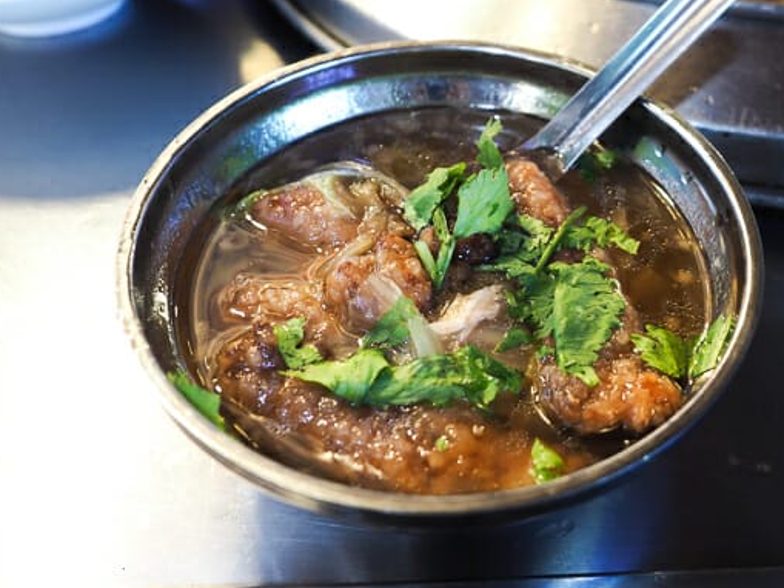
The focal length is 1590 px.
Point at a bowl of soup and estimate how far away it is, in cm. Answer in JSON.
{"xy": [433, 282], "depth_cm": 38.3}
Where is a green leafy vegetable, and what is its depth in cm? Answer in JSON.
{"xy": [416, 379], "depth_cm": 35.7}
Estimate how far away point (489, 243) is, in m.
0.391
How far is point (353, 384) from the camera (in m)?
0.356
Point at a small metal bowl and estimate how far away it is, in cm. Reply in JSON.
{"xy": [378, 93], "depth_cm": 42.5}
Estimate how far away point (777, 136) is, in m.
0.454
